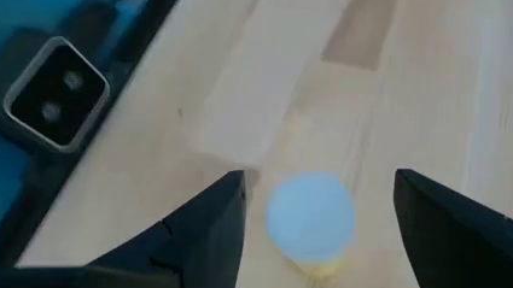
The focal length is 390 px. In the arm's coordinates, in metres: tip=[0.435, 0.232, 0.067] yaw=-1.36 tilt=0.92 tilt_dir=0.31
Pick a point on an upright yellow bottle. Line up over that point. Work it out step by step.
Upright yellow bottle: pixel (310, 223)
Going straight down, the gripper lands at: (328, 196)
Error right in the image ≈ -0.006 m
Error up in the image ≈ -0.008 m
Image right, in the arm's axes = (cos(yaw), sin(yaw)) = (cos(-1.36), sin(-1.36)) = (0.209, -0.978)
Image up, in the arm's axes = (-sin(yaw), cos(yaw)) = (0.978, 0.209)
Move = error right × image right + error up × image up = -0.006 × (0.209, -0.978) + (-0.008) × (0.978, 0.209) = (-0.009, 0.004) m
Target = tip + move = (0.435, 0.232) + (-0.009, 0.004) = (0.426, 0.236) m
Length of the move = √((-0.009)² + 0.004²) = 0.010 m
Already lined up (within 0.02 m)? 0.010 < 0.02, so yes
